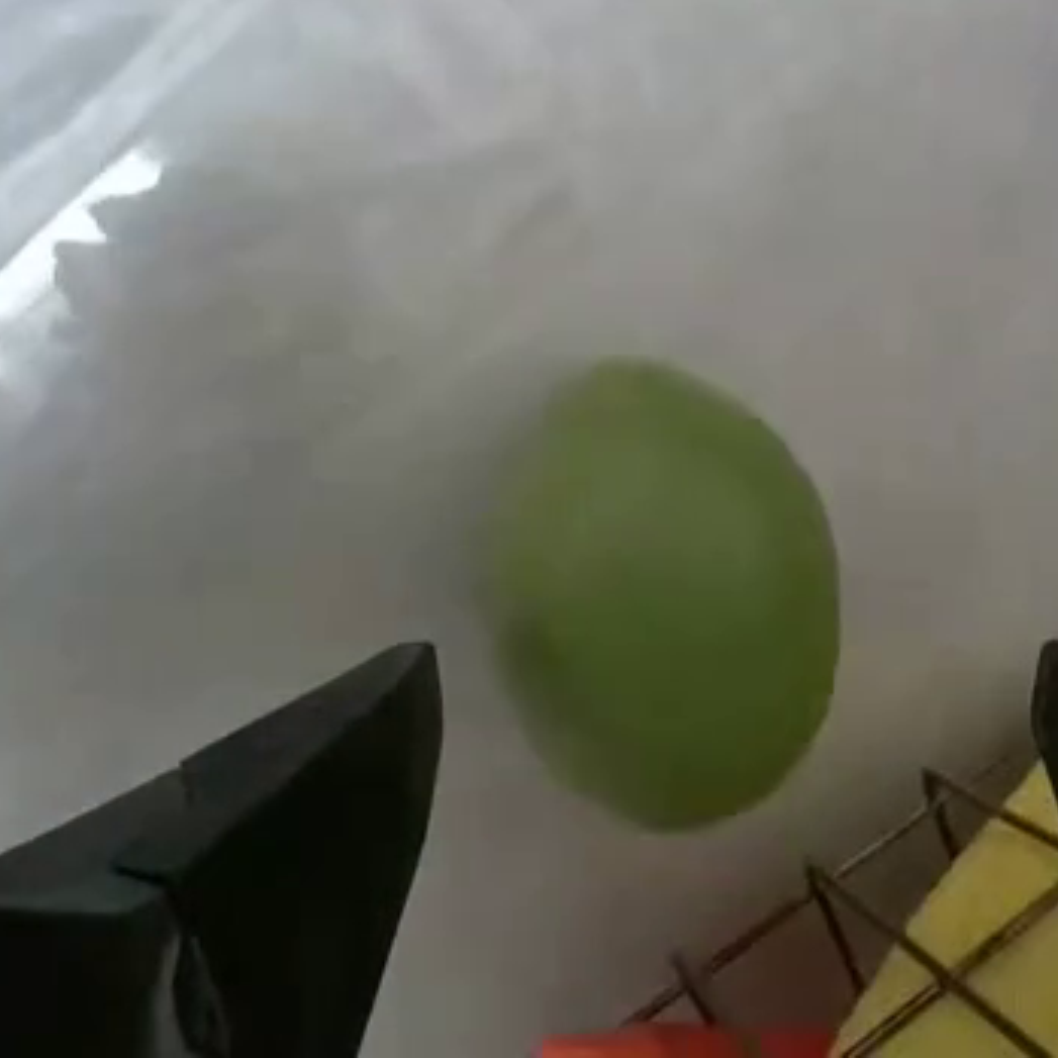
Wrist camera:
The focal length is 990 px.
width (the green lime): 0.051m
